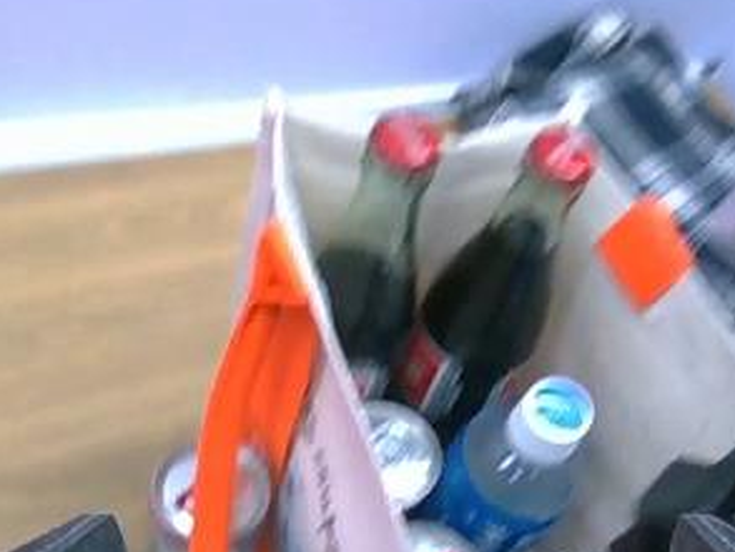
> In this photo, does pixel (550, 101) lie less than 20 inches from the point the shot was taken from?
no
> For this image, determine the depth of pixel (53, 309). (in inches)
Pixel (53, 309) sits about 25.0 inches away.
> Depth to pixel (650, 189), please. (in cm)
Maybe 78.4 centimetres.
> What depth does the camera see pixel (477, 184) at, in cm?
43.9 centimetres, roughly.
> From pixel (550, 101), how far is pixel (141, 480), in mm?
roughly 453 millimetres
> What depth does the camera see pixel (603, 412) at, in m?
It's roughly 0.462 metres from the lens.
